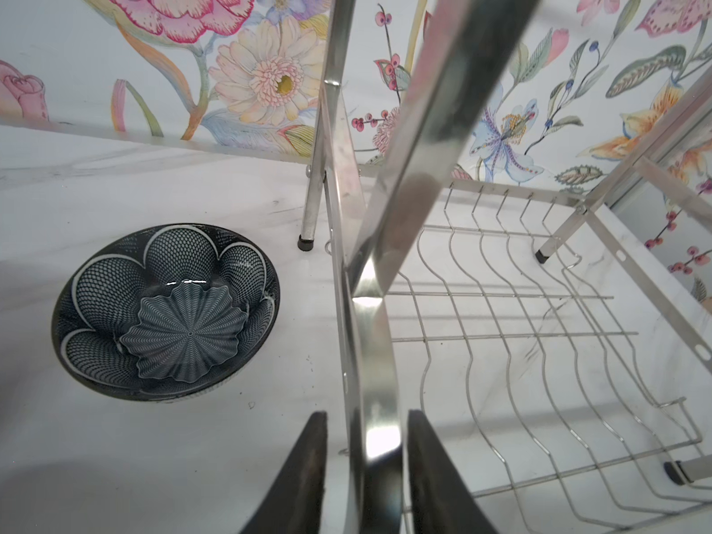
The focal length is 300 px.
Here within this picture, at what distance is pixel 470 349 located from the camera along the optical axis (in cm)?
28.0

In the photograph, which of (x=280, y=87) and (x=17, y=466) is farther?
(x=280, y=87)

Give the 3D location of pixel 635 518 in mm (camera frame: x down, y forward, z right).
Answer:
(178, 223, 213)

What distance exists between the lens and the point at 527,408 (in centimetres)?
25.7

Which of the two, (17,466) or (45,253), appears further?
(45,253)

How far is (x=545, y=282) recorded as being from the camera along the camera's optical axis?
0.365m

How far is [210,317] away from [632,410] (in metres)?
0.388

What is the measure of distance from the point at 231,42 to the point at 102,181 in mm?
194

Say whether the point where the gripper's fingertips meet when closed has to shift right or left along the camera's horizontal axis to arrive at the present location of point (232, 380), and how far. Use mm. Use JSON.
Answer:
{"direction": "left", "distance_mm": 90}

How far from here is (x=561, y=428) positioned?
253 millimetres

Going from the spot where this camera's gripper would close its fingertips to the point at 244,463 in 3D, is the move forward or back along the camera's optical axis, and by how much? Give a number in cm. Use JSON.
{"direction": "forward", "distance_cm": 9.6}

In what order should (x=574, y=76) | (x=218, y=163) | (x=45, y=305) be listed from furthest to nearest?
(x=574, y=76) → (x=218, y=163) → (x=45, y=305)

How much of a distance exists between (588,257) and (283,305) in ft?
1.430

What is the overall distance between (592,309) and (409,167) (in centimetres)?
41.1

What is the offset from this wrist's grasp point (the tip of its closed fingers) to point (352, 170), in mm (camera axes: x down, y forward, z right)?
(-90, 42, -4)

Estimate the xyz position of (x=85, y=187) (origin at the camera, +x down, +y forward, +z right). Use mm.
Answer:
(-71, 291, -254)

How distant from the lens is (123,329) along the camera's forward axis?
19.9 cm

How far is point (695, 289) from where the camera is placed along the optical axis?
480 millimetres

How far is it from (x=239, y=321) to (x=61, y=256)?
154mm

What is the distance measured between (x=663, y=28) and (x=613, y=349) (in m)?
0.422

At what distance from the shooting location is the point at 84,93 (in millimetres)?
347

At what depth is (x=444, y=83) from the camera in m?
0.049

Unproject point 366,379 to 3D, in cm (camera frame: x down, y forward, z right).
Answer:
(2.9, 8.3, 0.3)

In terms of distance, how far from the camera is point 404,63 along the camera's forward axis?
38.1cm

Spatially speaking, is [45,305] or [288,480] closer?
[288,480]

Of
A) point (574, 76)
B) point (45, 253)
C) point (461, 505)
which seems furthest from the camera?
point (574, 76)

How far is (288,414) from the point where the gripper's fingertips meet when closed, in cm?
13.7
